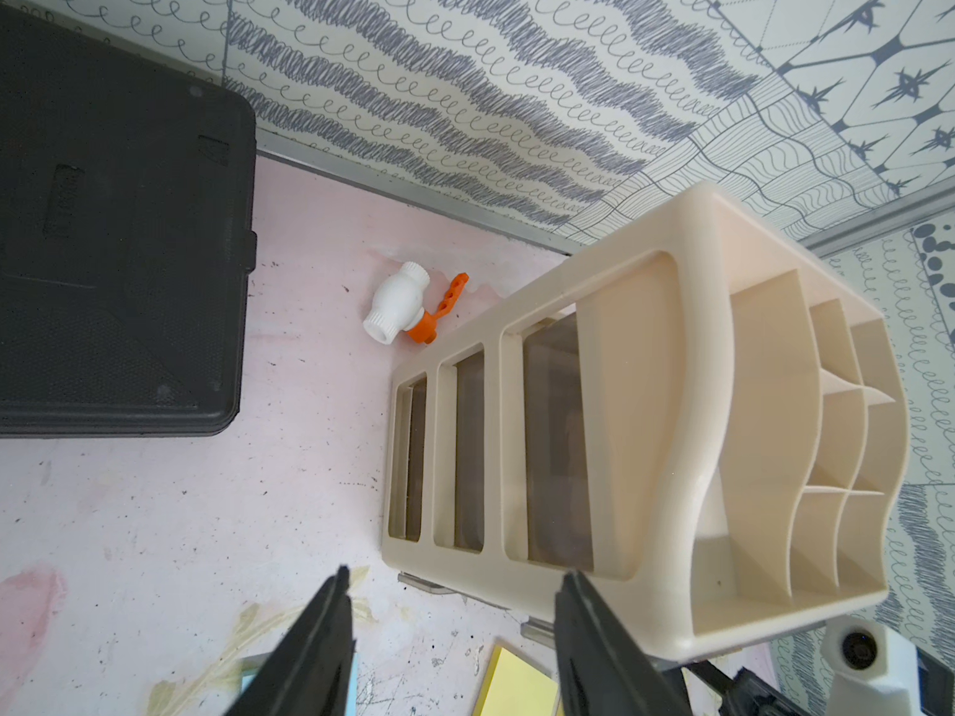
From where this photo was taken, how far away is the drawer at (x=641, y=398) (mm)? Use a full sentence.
From where the picture was taken, the drawer at (x=641, y=398) is about 165 millimeters away.
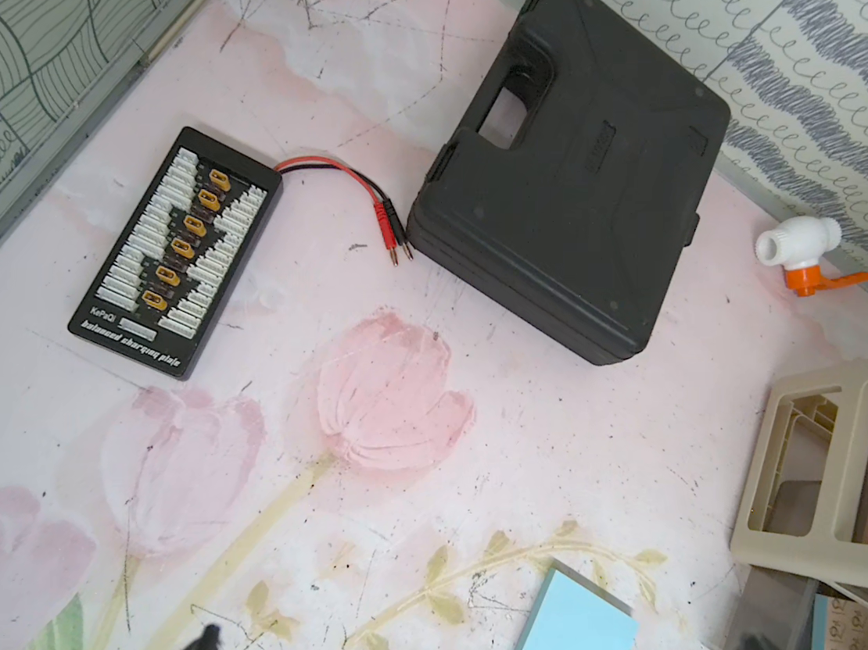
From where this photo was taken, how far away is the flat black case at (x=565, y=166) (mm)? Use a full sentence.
From where the picture was taken, the flat black case at (x=565, y=166) is about 370 millimeters away.
